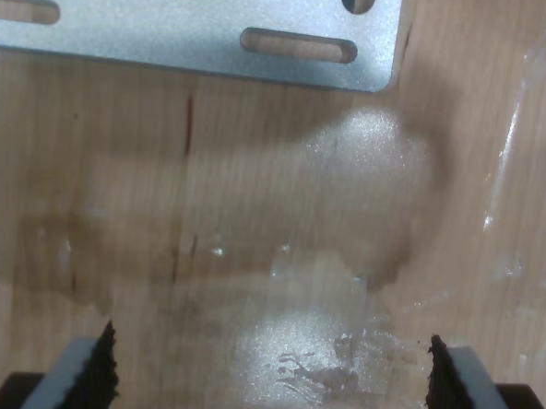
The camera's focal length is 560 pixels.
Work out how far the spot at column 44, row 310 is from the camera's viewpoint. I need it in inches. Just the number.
6.1

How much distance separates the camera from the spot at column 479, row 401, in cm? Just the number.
9.8

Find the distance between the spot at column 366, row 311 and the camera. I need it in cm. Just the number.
16.5

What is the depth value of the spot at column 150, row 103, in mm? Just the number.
145

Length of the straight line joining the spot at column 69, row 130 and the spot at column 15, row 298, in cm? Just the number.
4.8

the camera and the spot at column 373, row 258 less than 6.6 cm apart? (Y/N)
N

